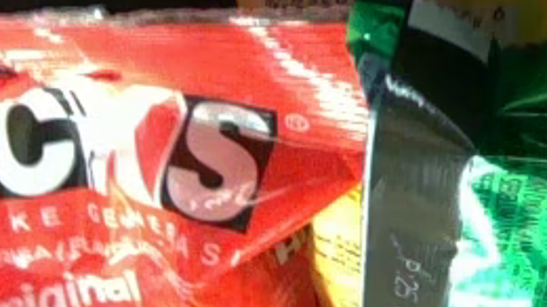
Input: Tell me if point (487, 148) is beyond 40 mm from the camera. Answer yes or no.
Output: Yes.
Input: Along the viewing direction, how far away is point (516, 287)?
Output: 85 mm.
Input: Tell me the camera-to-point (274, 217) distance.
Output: 103 mm.
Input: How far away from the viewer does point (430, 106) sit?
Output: 79 mm.
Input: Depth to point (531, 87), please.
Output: 80 mm.
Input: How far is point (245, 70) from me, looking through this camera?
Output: 95 mm.
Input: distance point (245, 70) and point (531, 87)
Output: 38 mm.
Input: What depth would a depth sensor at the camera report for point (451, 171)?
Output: 80 mm.
